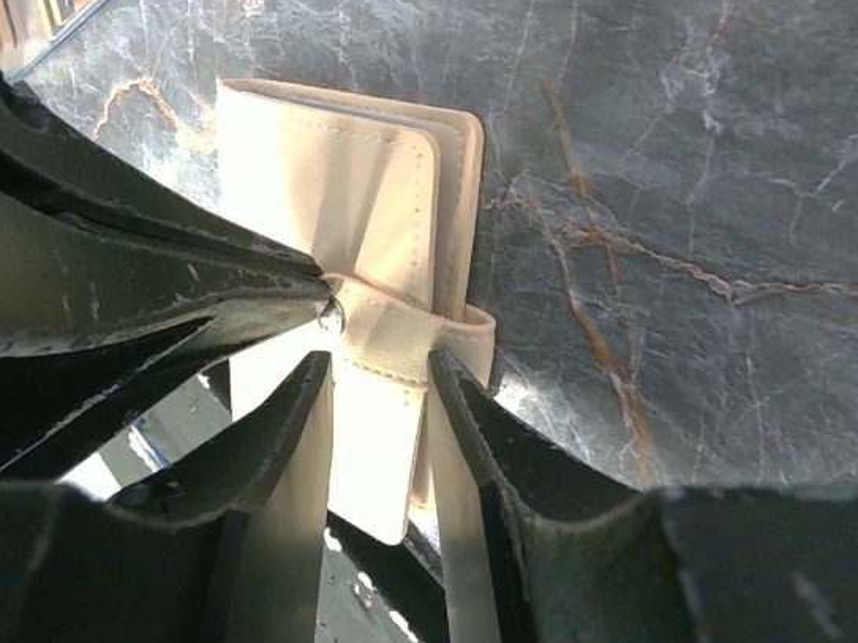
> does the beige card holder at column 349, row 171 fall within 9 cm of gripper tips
yep
